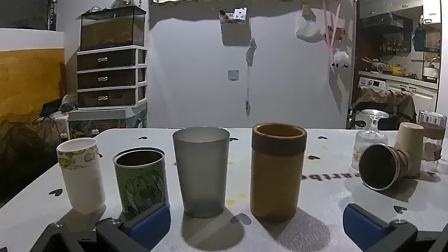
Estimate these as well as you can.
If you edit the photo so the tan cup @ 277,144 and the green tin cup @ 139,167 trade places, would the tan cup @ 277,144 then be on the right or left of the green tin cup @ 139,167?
Left.

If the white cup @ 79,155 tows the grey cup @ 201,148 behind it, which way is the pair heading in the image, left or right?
Left.

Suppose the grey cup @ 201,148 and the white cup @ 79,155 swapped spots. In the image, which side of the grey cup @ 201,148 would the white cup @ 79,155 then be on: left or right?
Right.

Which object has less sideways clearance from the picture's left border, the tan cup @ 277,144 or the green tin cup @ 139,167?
The green tin cup.

